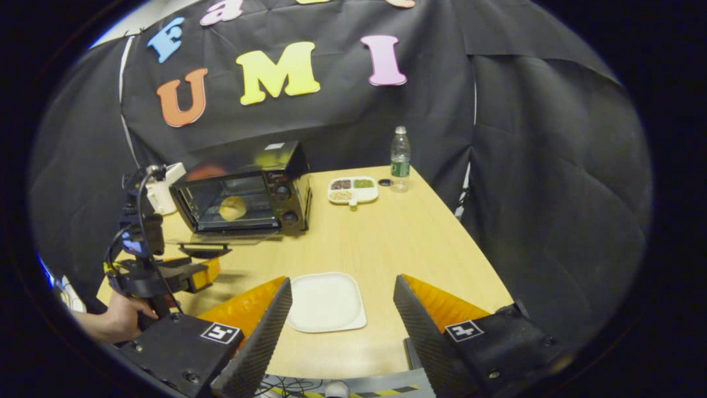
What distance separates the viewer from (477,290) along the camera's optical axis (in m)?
0.318

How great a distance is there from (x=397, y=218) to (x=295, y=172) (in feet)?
0.961

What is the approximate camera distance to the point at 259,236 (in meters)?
0.505

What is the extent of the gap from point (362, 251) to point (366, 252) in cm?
1.0

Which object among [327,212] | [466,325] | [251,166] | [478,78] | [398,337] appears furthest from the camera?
[478,78]

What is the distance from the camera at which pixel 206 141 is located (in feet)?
2.595

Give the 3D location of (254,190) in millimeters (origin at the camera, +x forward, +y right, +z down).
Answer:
(645, -331, -33)

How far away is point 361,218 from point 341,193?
0.133m

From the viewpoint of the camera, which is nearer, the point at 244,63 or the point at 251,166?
the point at 251,166

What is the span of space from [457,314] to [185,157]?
1.154 m

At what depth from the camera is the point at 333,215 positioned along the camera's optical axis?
57.4 cm

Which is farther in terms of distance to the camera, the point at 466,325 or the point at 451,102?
the point at 451,102

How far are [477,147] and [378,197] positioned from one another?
66.8 centimetres

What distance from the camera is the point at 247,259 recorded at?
1.432 ft

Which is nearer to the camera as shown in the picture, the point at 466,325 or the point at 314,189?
the point at 466,325

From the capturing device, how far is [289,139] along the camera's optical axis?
0.873 m

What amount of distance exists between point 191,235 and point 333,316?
0.518 m

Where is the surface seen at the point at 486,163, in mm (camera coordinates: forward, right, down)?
(847, 644, -191)

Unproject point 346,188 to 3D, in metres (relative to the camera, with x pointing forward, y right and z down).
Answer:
(0.665, -0.022, -0.038)

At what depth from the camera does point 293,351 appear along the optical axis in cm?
24.3

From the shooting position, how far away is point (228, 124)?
2.577 feet

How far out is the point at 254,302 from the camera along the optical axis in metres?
0.099

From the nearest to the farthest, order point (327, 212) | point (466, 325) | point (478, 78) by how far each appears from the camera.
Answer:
1. point (466, 325)
2. point (327, 212)
3. point (478, 78)
